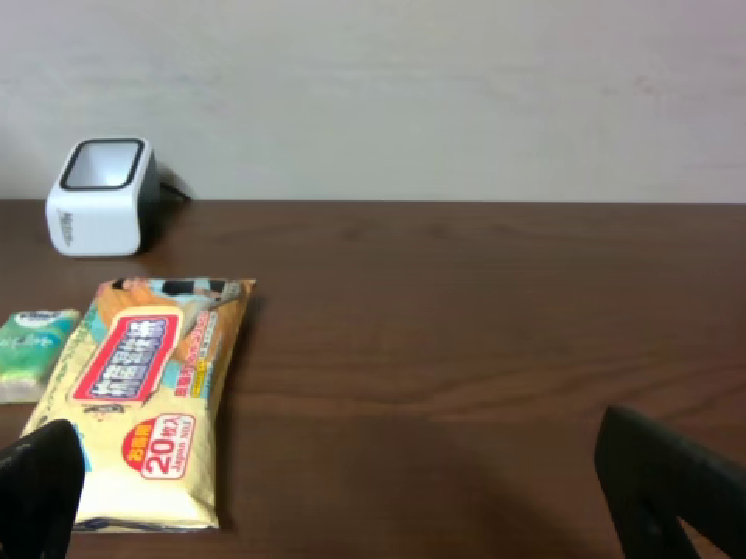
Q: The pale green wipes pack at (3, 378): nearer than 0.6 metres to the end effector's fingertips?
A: Yep
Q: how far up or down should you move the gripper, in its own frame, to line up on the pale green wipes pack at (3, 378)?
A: 0.116 metres down
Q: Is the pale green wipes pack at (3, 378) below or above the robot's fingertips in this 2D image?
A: Above
